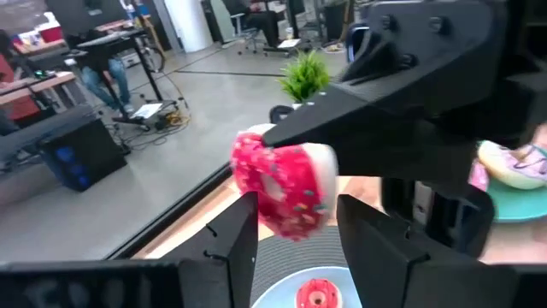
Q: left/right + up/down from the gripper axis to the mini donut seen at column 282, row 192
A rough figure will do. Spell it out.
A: one centimetre left and one centimetre up
